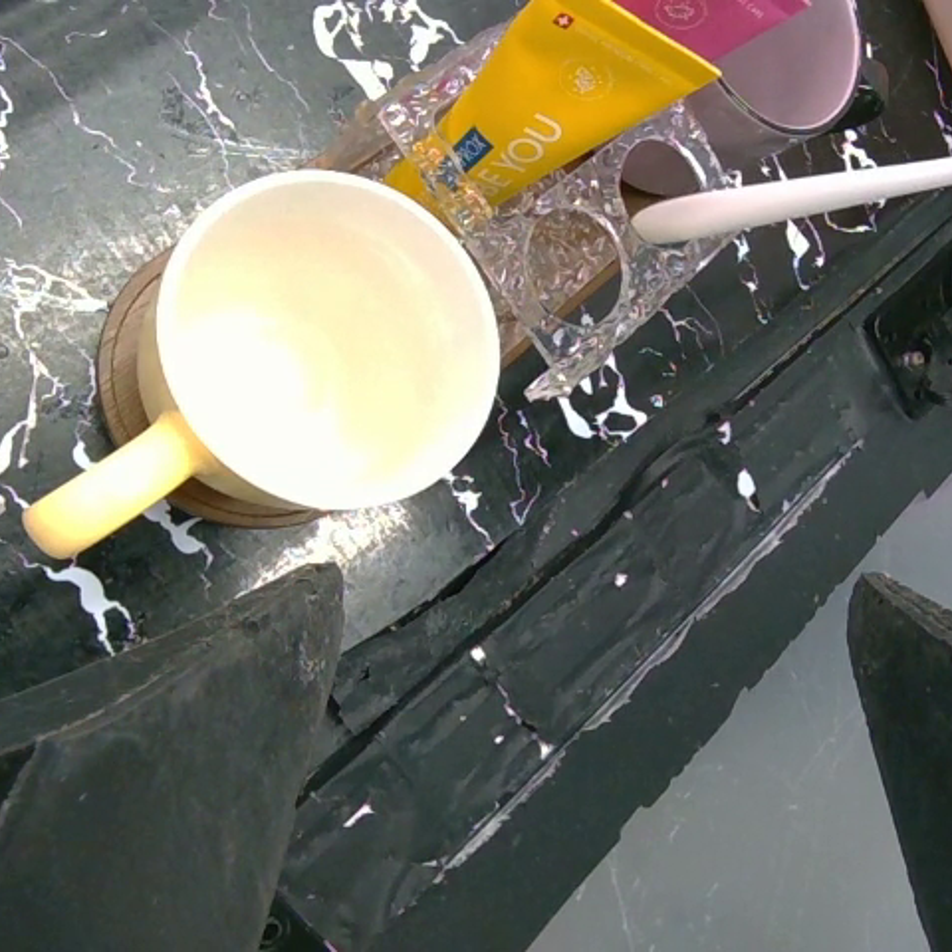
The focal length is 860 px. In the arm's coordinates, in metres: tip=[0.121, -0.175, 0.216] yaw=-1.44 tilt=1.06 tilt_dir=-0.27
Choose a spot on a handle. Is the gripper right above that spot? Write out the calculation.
Handle: at (161, 457)
Spot straight below the gripper: (284, 557)
Gap right in the picture ≈ -0.058 m
Gap up in the picture ≈ 0.026 m
Picture right, in the arm's axes = (cos(yaw), sin(yaw)) = (cos(-1.44), sin(-1.44)) = (0.130, -0.991)
Picture up, in the arm's axes = (-sin(yaw), cos(yaw)) = (0.991, 0.130)
Move = gap right * picture right + gap up * picture up = -0.058 * (0.130, -0.991) + 0.026 * (0.991, 0.130) = (0.018, 0.061) m
Target = tip + move = (0.121, -0.175) + (0.018, 0.061) = (0.139, -0.114) m
Distance to move = sqrt(0.018^2 + 0.061^2) = 0.064 m
Lined up (within 0.02 m)? 0.064 >= 0.02, so no
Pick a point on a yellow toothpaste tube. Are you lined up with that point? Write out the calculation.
Yellow toothpaste tube: at (582, 74)
Spot straight below the gripper: (284, 557)
Gap right in the picture ≈ 0.026 m
Gap up in the picture ≈ 0.120 m
Picture right, in the arm's axes = (cos(yaw), sin(yaw)) = (cos(-1.44), sin(-1.44)) = (0.130, -0.991)
Picture up, in the arm's axes = (-sin(yaw), cos(yaw)) = (0.991, 0.130)
Move = gap right * picture right + gap up * picture up = 0.026 * (0.130, -0.991) + 0.120 * (0.991, 0.130) = (0.122, -0.010) m
Target = tip + move = (0.121, -0.175) + (0.122, -0.010) = (0.243, -0.185) m
Distance to move = sqrt(0.122^2 + (-0.010)^2) = 0.122 m
Lined up (within 0.02 m)? 0.122 >= 0.02, so no
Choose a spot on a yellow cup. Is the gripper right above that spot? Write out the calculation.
Yellow cup: at (320, 332)
Spot straight below the gripper: (284, 557)
Gap right in the picture ≈ -0.021 m (measured in the arm's xy plane; from this camera angle, the point appears right of the landing spot)
Gap up in the picture ≈ 0.059 m
Picture right, in the arm's axes = (cos(yaw), sin(yaw)) = (cos(-1.44), sin(-1.44)) = (0.130, -0.991)
Picture up, in the arm's axes = (-sin(yaw), cos(yaw)) = (0.991, 0.130)
Move = gap right * picture right + gap up * picture up = -0.021 * (0.130, -0.991) + 0.059 * (0.991, 0.130) = (0.056, 0.028) m
Target = tip + move = (0.121, -0.175) + (0.056, 0.028) = (0.177, -0.147) m
Distance to move = sqrt(0.056^2 + 0.028^2) = 0.063 m
Lined up (within 0.02 m)? 0.063 >= 0.02, so no
